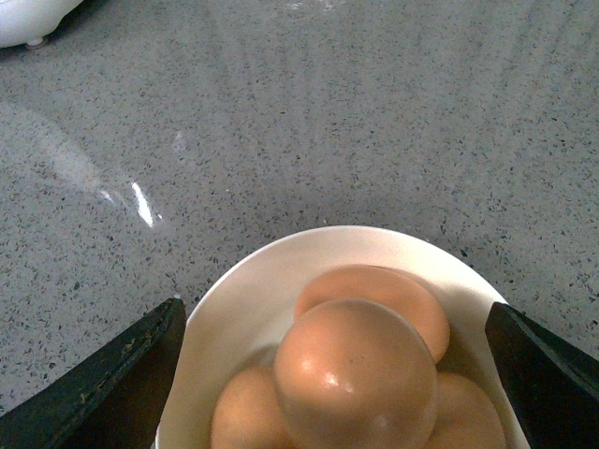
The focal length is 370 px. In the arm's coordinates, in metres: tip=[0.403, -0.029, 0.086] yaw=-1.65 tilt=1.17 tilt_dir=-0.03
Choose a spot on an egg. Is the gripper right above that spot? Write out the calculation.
Egg: pixel (357, 371)
Spot straight below the gripper: (329, 312)
Error right in the image: about 0.005 m
Error up in the image: about -0.019 m
Image right, in the arm's axes = (cos(yaw), sin(yaw)) = (cos(-1.65), sin(-1.65)) = (-0.079, -0.997)
Image up, in the arm's axes = (-sin(yaw), cos(yaw)) = (0.997, -0.079)
Move = error right * image right + error up * image up = 0.005 * (-0.079, -0.997) + (-0.019) * (0.997, -0.079) = (-0.019, -0.003) m
Target = tip + move = (0.403, -0.029) + (-0.019, -0.003) = (0.384, -0.032) m
Distance to move = sqrt((-0.019)^2 + (-0.003)^2) = 0.019 m
Lined up (within 0.02 m)? 0.019 < 0.02, so yes
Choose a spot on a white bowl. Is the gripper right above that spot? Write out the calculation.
White bowl: pixel (241, 318)
Spot straight below the gripper: (329, 312)
Error right in the image: about -0.034 m
Error up in the image: about 0.014 m
Image right, in the arm's axes = (cos(yaw), sin(yaw)) = (cos(-1.65), sin(-1.65)) = (-0.079, -0.997)
Image up, in the arm's axes = (-sin(yaw), cos(yaw)) = (0.997, -0.079)
Move = error right * image right + error up * image up = -0.034 * (-0.079, -0.997) + 0.014 * (0.997, -0.079) = (0.017, 0.033) m
Target = tip + move = (0.403, -0.029) + (0.017, 0.033) = (0.420, 0.004) m
Distance to move = sqrt(0.017^2 + 0.033^2) = 0.037 m
Lined up (within 0.02 m)? 0.037 >= 0.02, so no
